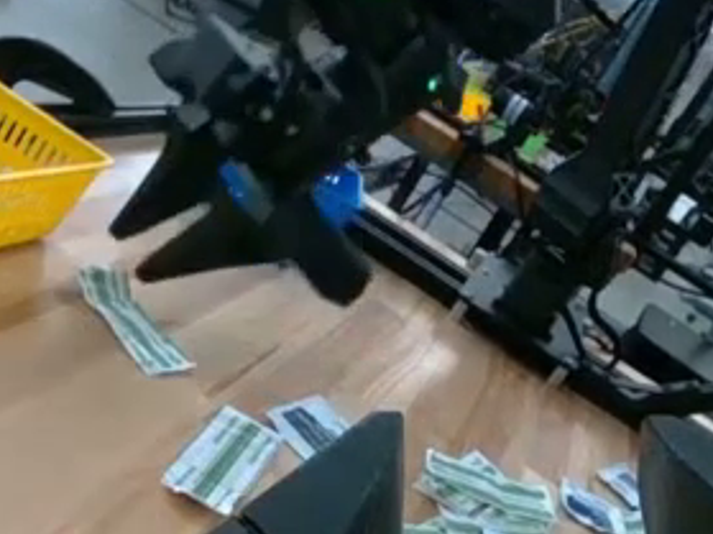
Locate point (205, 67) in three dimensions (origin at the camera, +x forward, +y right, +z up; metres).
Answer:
(0.424, -0.072, 0.097)

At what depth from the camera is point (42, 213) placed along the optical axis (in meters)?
0.469

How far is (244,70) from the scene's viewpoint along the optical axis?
0.404m

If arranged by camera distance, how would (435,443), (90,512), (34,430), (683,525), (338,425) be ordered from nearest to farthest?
(683,525) → (90,512) → (34,430) → (338,425) → (435,443)

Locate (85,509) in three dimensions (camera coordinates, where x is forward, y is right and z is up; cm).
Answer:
(32.7, -10.3, -9.4)

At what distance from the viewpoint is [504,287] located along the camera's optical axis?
75.7 centimetres

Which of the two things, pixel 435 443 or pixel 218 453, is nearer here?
pixel 218 453

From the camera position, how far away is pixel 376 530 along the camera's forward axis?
8.6 centimetres

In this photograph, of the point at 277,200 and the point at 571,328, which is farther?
the point at 571,328

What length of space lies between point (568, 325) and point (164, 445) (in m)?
0.463

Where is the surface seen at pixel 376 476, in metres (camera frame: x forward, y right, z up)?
(0.084, 0.002, -0.021)

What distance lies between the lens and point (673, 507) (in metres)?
0.085

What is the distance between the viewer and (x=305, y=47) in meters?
0.447

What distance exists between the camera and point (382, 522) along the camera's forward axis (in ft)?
0.291

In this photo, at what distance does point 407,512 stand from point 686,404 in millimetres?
396

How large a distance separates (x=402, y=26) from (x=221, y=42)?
0.092m

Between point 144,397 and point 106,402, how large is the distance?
21 mm

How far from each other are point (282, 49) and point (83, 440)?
215mm

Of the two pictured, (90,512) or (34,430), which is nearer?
(90,512)

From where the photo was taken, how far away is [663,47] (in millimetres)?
632

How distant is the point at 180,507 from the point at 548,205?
1.514ft

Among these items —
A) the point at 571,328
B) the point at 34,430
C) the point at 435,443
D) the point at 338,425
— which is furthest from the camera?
the point at 571,328

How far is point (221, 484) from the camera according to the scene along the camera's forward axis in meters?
0.376
